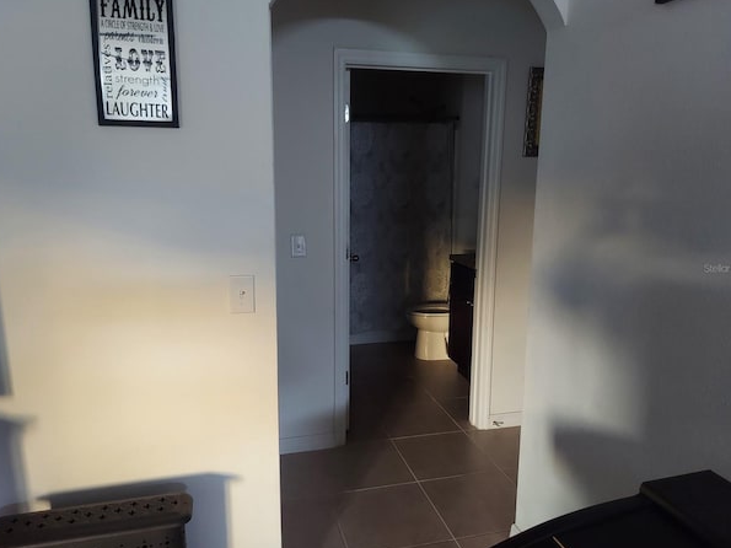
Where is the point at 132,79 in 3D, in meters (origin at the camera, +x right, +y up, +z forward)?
(-0.62, 0.52, 1.42)

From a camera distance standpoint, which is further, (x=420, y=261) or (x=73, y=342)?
(x=420, y=261)

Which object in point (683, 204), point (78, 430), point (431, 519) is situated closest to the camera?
point (683, 204)

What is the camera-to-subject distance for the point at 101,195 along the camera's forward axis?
1.47 metres

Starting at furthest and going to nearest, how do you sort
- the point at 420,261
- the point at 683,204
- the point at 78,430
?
the point at 420,261
the point at 78,430
the point at 683,204

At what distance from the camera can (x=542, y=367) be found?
1.94m

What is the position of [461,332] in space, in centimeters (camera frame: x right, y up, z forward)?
(68, -41, 386)

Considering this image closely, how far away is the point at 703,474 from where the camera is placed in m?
1.12

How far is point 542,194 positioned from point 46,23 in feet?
5.13

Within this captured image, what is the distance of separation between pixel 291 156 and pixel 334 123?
0.27 meters

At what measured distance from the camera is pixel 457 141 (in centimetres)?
432

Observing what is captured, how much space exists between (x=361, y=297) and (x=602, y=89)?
10.7 ft

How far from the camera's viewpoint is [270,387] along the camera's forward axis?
1694 mm

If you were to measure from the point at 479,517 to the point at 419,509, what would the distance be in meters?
0.26

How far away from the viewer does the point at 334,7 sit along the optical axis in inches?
102

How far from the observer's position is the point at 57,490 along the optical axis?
5.20 ft

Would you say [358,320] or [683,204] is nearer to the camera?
[683,204]

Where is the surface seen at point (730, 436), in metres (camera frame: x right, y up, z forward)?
(0.81, -0.36, 1.22)

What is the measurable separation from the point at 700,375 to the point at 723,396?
7 cm

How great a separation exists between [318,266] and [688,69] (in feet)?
6.04

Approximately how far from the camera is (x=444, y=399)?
3604 millimetres

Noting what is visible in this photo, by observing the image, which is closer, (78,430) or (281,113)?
(78,430)

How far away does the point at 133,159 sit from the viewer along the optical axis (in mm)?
1472
